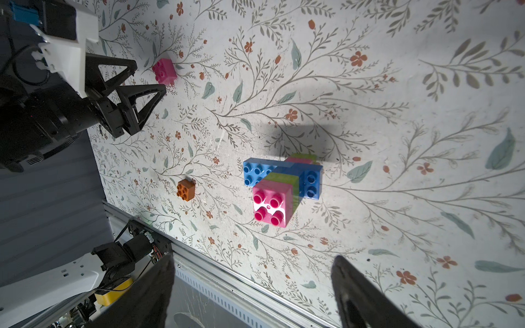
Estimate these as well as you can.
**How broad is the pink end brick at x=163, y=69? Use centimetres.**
~3.4 centimetres

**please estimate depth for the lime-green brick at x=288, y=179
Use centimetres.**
~17.9 centimetres

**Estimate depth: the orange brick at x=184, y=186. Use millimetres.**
~382 millimetres

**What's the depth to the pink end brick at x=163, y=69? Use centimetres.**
~32.1 centimetres

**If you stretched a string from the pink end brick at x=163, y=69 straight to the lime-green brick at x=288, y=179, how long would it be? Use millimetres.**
~292 millimetres

